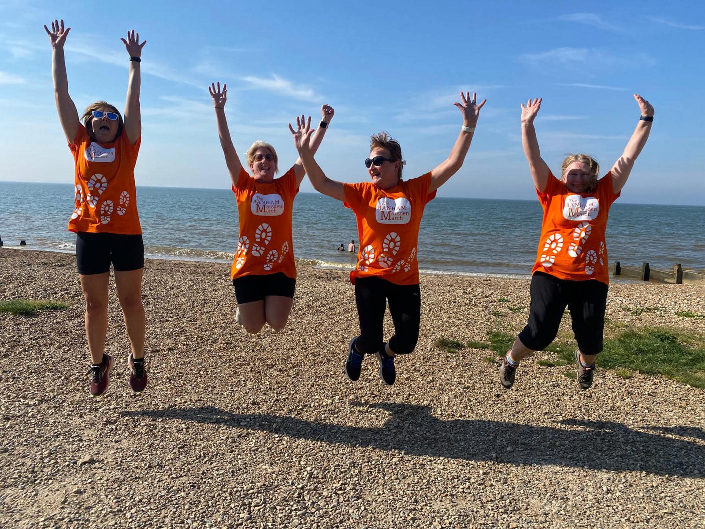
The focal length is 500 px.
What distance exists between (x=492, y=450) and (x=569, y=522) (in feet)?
3.40

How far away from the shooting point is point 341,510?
3504mm

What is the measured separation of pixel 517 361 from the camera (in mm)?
5145

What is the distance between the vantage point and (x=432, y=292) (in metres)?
11.7

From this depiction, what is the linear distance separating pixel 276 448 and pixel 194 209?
3007 inches

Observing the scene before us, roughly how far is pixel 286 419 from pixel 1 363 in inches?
154

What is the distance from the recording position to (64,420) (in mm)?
4773

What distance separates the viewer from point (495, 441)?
4609mm

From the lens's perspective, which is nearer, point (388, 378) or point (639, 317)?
point (388, 378)

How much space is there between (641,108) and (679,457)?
3.27m

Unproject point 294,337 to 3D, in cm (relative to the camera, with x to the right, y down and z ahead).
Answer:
(-90, 114, 776)

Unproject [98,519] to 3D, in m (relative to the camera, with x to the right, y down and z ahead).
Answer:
(-1.70, 1.71, 3.34)

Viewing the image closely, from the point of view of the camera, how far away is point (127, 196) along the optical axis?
4754 millimetres

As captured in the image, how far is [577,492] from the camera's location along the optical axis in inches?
150

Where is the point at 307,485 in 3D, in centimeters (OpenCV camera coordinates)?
(-34, 168, 380)

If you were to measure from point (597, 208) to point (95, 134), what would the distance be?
4762 mm

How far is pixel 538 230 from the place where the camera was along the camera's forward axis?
54906 millimetres

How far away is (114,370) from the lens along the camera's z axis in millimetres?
6176

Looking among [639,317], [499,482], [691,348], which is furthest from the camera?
[639,317]

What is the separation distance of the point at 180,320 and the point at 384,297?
5016mm

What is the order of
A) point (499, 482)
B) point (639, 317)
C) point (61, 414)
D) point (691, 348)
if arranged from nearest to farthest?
1. point (499, 482)
2. point (61, 414)
3. point (691, 348)
4. point (639, 317)

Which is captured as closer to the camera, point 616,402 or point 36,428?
point 36,428
